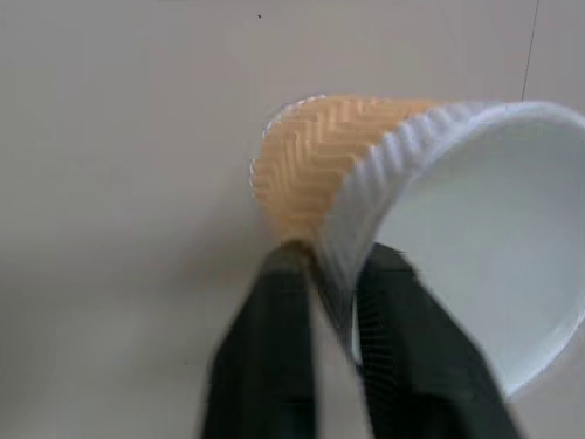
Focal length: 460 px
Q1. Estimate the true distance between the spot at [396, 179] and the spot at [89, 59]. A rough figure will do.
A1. ~10 centimetres.

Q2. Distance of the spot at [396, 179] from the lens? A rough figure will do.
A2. ~8 centimetres.

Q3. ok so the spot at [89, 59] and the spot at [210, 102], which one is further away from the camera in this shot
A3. The spot at [210, 102].

